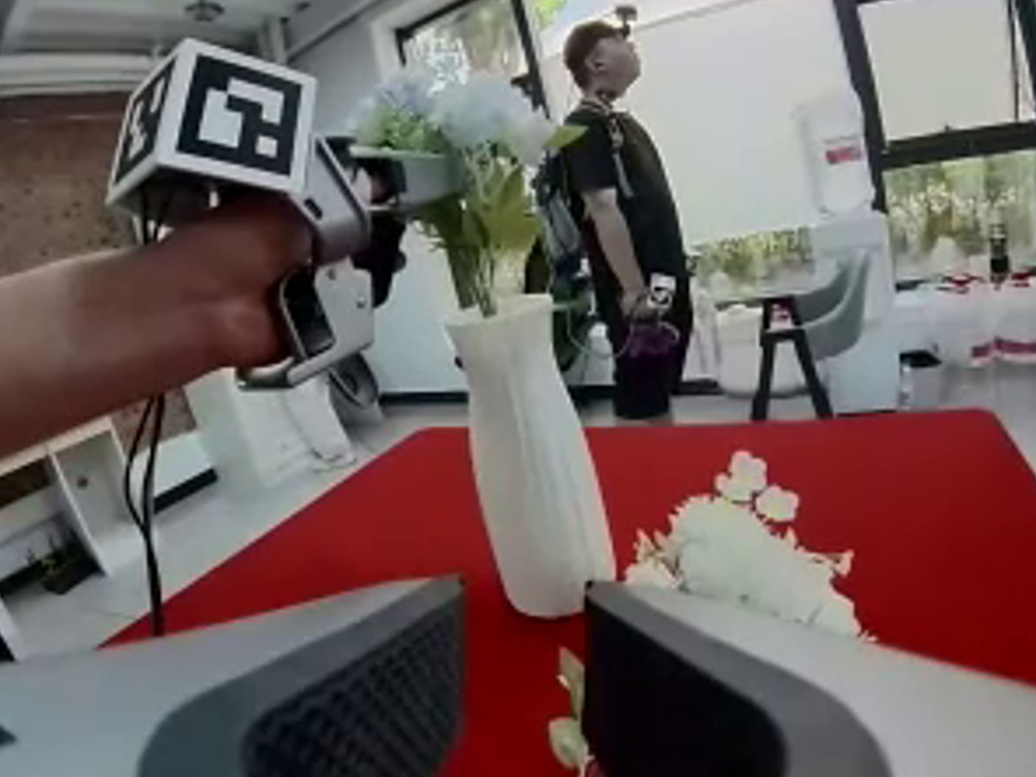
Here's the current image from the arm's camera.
How far away from the viewer does the white vase at (533,467) sit (inches)? 14.0 inches
Does a 2 inches opening suffice to grasp the white vase at (533,467) across its width? no
